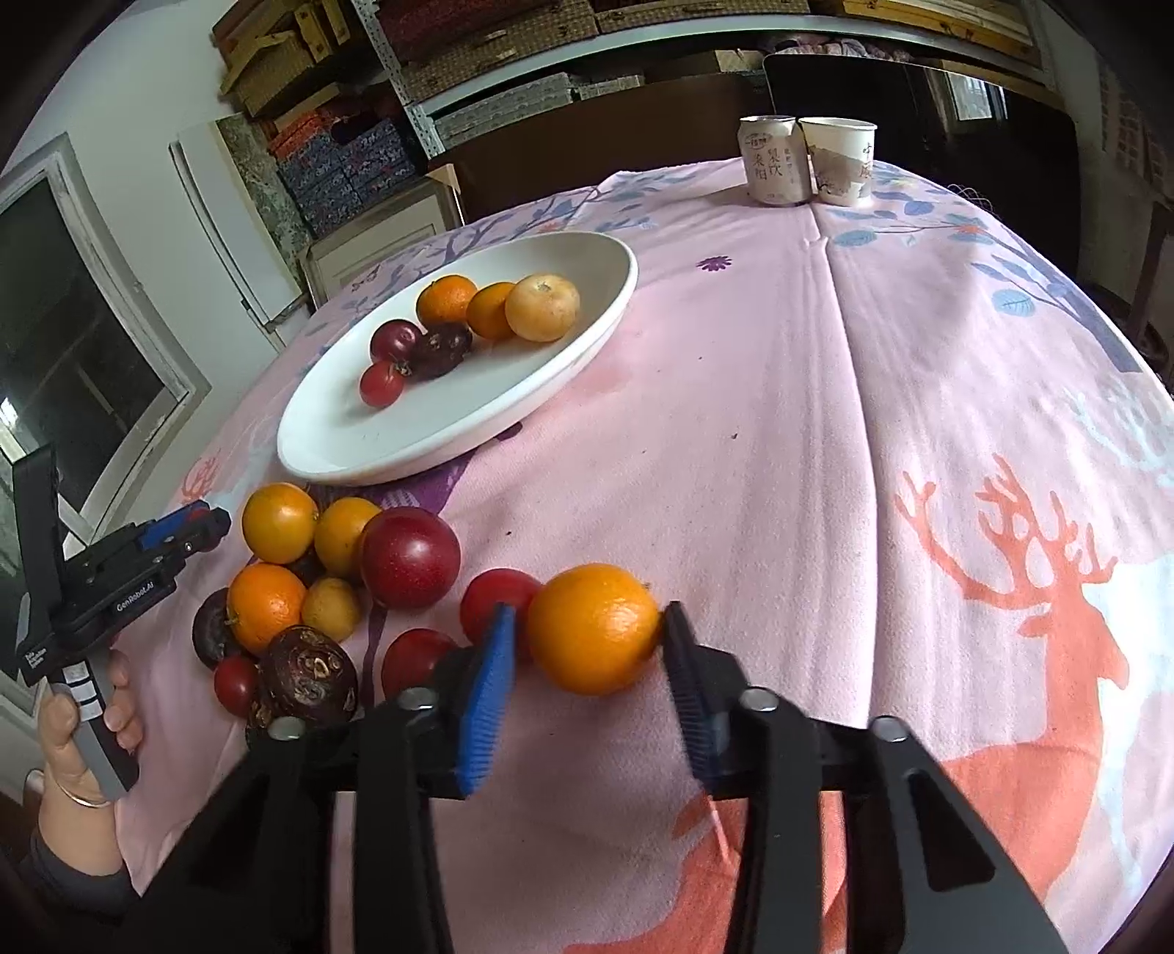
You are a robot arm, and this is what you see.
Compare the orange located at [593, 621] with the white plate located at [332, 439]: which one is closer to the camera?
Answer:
the orange
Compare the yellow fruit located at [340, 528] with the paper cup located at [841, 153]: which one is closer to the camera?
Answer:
the yellow fruit
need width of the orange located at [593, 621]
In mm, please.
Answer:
34 mm
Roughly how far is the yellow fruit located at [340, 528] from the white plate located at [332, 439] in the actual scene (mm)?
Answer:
123 mm
